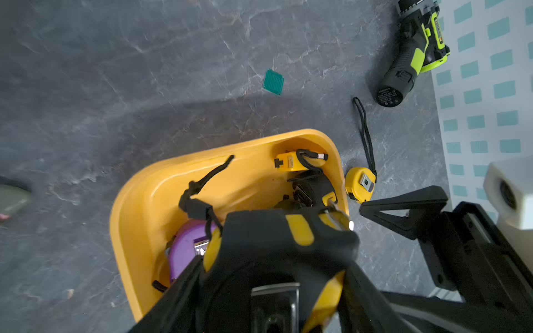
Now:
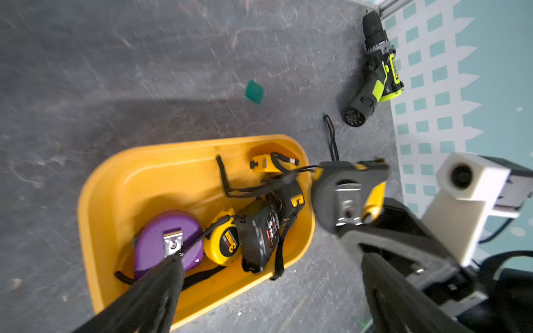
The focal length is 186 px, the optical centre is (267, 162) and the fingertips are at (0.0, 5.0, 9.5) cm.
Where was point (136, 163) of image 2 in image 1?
[161, 174]
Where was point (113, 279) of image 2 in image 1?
[151, 289]
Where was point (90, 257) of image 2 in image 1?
[125, 271]
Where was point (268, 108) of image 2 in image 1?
[289, 98]
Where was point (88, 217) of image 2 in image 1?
[119, 234]
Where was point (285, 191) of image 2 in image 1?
[315, 189]
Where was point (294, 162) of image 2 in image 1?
[323, 157]
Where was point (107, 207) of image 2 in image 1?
[139, 218]
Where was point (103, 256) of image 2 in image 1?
[138, 268]
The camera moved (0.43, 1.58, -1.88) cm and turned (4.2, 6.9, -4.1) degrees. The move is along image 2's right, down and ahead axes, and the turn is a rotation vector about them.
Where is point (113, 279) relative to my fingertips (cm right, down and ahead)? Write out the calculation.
Match in image 1: (151, 289)
Lens distortion: small
With the camera's turn undone = (151, 289) rotated by (-4.2, -6.9, 4.1) degrees = (98, 313)
Shift in y = 313 − 279 = 34 px
Pixels from centre = 313 − 162 = 151 px
Depth = (focal length × move down − pixels from centre × move ahead) ÷ shift = (186 × 1.58 − 151 × (-1.88)) ÷ 34 = (293.88 − (-283.88)) ÷ 34 = 577.76 ÷ 34 = 17.0 cm
Right of the camera ≈ -14.1 cm
Down from the camera ≈ 10.1 cm
From the fingertips = (right, down, depth) − fingertips = (-14.1, 10.1, 17.0) − (0.0, 5.0, 9.5) = (-14.1, 5.1, 7.5) cm
Between the fingers? no
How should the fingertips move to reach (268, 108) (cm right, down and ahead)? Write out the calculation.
Match in image 1: (289, 98)
Lens distortion: small
With the camera's turn undone = (289, 98) rotated by (-4.2, -6.9, 4.1) degrees = (270, 114)
Shift in y = 114 − 108 = 6 px, too small to triangulate
Estimated depth ≈ 31.3 cm
Right of the camera ≈ 0.0 cm
Down from the camera ≈ -8.5 cm
From the fingertips = (right, down, depth) − fingertips = (0.0, -8.5, 31.3) − (0.0, 5.0, 9.5) = (0.0, -13.5, 21.8) cm
Between the fingers? no
